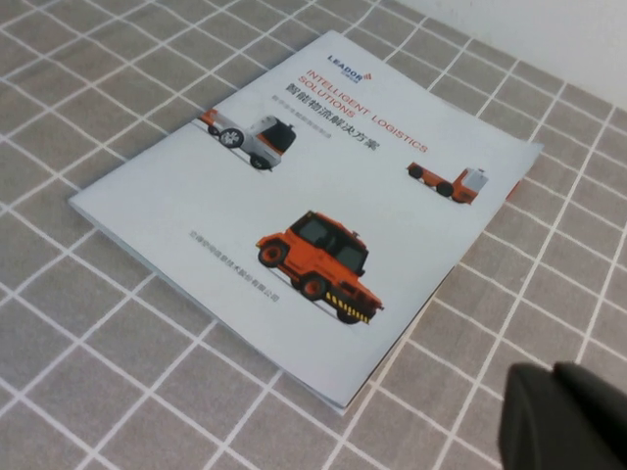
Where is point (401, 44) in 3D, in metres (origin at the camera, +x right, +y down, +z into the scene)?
(0.085, -0.195, 0.572)

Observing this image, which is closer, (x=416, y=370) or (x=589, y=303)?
(x=416, y=370)

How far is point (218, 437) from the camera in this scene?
0.313 metres

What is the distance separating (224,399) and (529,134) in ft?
1.190

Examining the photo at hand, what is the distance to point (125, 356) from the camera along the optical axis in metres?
0.329

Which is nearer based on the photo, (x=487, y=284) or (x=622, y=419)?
(x=622, y=419)

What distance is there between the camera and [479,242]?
0.435 m

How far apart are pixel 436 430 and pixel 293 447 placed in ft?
0.273

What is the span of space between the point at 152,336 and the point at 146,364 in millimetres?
17

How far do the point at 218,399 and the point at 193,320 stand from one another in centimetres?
5.0

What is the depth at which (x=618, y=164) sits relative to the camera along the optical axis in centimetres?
52.5

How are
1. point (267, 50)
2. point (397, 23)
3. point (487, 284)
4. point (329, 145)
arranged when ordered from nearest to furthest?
point (487, 284) → point (329, 145) → point (267, 50) → point (397, 23)

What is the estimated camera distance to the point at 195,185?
40.9 cm

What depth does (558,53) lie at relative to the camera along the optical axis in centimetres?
57.5

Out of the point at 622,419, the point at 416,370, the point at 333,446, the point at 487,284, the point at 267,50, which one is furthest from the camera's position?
the point at 267,50

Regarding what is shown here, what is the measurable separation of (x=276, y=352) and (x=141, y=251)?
10.6 centimetres

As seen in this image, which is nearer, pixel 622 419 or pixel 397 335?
pixel 622 419

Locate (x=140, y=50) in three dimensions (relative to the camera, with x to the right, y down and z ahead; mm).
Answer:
(-139, -161, 487)

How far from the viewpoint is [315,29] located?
560mm

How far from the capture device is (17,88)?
0.433 m

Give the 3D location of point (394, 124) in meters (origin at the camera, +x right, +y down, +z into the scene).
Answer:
(0.068, -0.102, 0.494)

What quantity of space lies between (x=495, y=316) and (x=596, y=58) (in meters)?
0.312

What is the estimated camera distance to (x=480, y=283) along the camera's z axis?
1.351 feet
